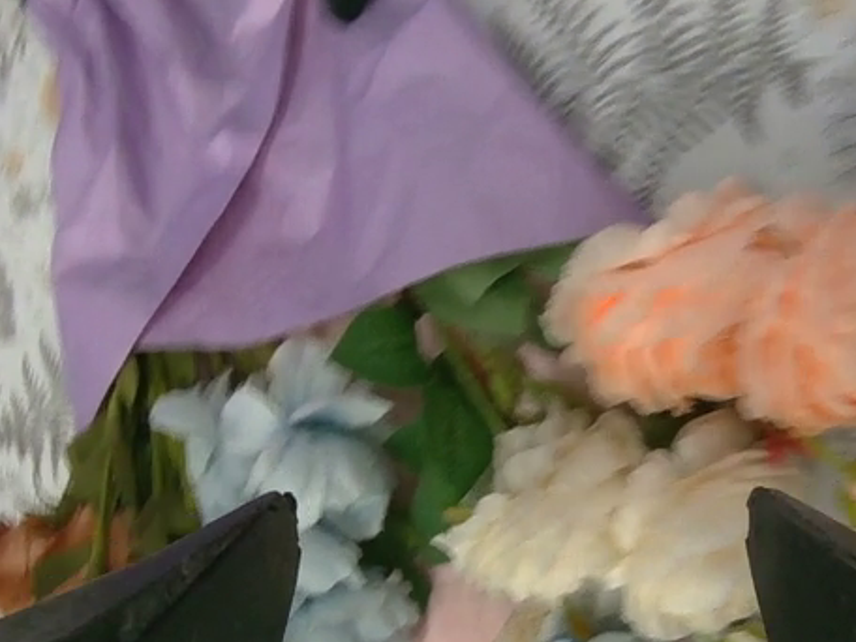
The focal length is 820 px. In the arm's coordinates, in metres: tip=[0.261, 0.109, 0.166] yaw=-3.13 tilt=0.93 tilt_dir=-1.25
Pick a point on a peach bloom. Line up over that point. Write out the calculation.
Peach bloom: pixel (836, 333)
Going straight down, the gripper lands at: (663, 463)
Error right in the image: about 0.051 m
Error up in the image: about 0.038 m
Image right, in the arm's axes = (cos(yaw), sin(yaw)) = (cos(-3.13), sin(-3.13)) = (-1.000, -0.012)
Image up, in the arm's axes = (-sin(yaw), cos(yaw)) = (0.012, -1.000)
Move = error right * image right + error up * image up = 0.051 * (-1.000, -0.012) + 0.038 * (0.012, -1.000) = (-0.051, -0.039) m
Target = tip + move = (0.261, 0.109) + (-0.051, -0.039) = (0.210, 0.070) m
Distance to move = sqrt((-0.051)^2 + (-0.039)^2) = 0.064 m
Lined up to begin with (within 0.02 m)? 0.064 >= 0.02, so no
